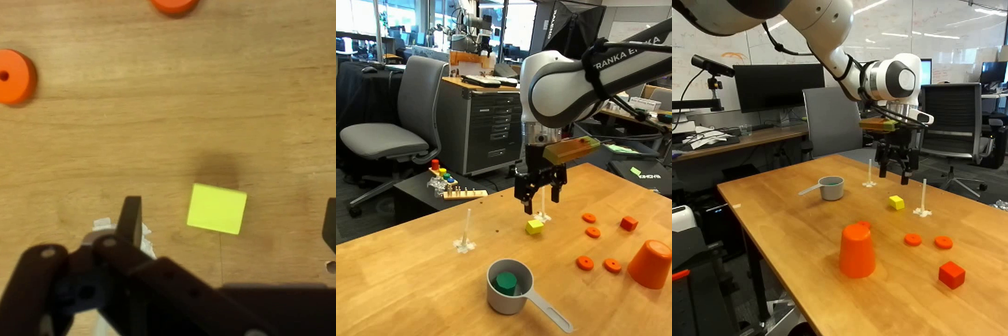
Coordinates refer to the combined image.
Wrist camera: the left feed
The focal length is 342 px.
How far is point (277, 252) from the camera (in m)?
0.250
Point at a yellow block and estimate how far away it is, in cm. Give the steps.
Pixel: (216, 209)
Endpoints: (189, 203), (244, 214)
Apparent span = √((244 - 189)² + (214 - 203)²) = 56 px
Actual span ≈ 3.5 cm
Distance = focal length × actual span / apparent span = 342 × 3.5 / 56 = 21.4 cm
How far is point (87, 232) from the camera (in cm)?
25.7
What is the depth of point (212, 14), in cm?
23.1
